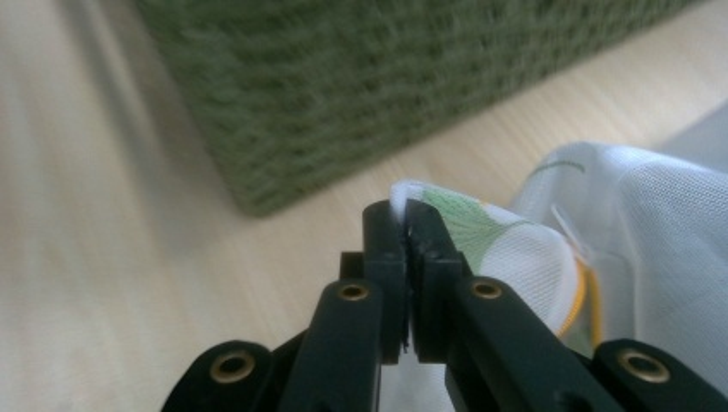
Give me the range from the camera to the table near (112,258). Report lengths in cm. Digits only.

16.5

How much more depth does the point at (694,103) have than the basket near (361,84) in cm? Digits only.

9.3

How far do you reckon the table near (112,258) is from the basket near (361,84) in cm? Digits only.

13.3

